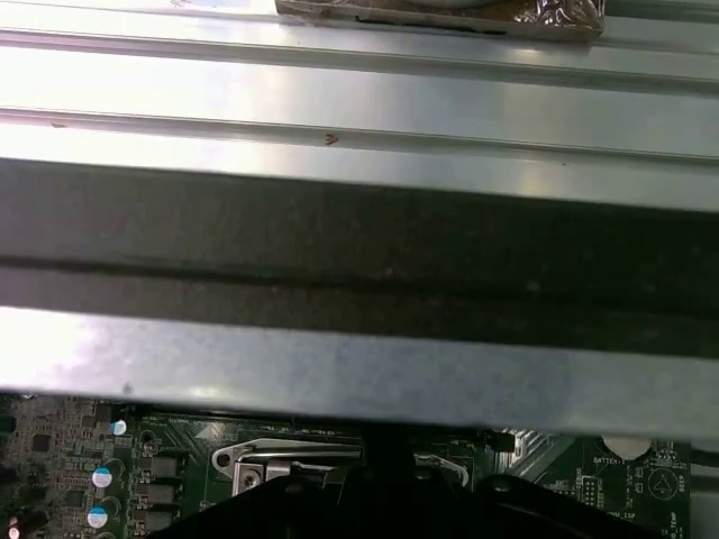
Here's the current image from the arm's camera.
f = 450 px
Question: What's the camera's distance to the ribbed metal table seen at (360, 101) (centimetres)? No need to be exact. Answer in JSON.
Answer: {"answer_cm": 22}

Question: Range to pixel (249, 432) (centimetres)? No need to be exact. Answer in JSON.
Answer: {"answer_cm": 18}

Question: Hey, which is nearer the camera, pixel (581, 487) or pixel (591, 19)? Answer in JSON.
Answer: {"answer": "pixel (581, 487)"}

Question: I want to know how far pixel (511, 145) is from the camera. In centimetres, please. No need to be exact. Answer in JSON.
Answer: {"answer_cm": 22}

Question: Can you tell how far pixel (529, 139) is from the camera (centimetres)? No need to be exact. Answer in JSON.
Answer: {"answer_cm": 22}

